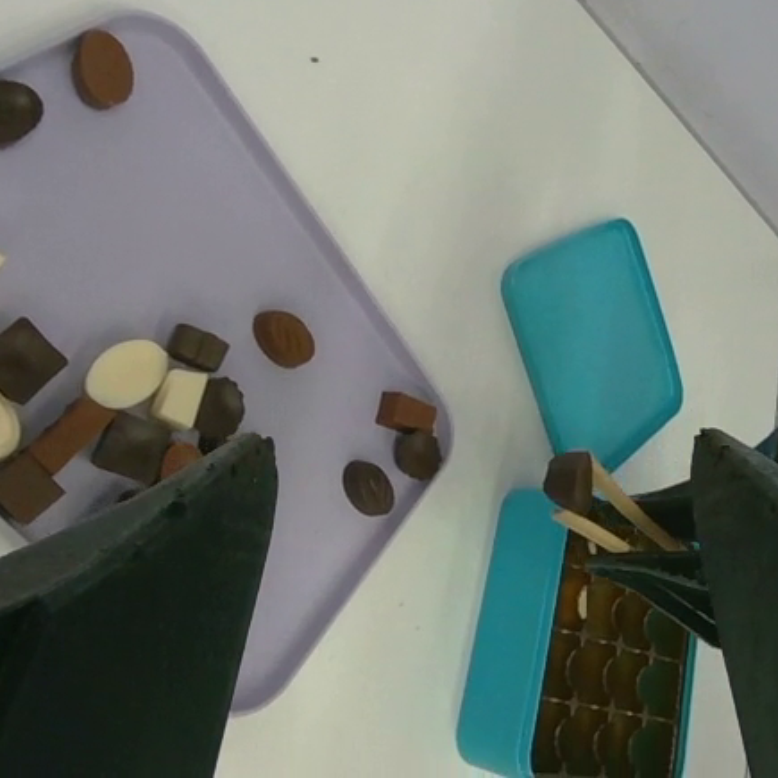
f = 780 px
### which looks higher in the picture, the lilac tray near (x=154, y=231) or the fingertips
In the picture, the lilac tray near (x=154, y=231) appears higher than the fingertips.

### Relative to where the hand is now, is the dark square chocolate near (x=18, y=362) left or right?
It's left for the dark square chocolate near (x=18, y=362).

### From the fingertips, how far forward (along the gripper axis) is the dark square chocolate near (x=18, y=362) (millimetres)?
Roughly 117mm ahead of the tips.

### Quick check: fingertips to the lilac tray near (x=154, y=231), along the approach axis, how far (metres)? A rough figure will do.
I'd say 0.21m.

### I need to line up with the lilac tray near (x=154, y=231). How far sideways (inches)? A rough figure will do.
Best guess: 6in to the left.

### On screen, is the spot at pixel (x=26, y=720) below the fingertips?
Yes.

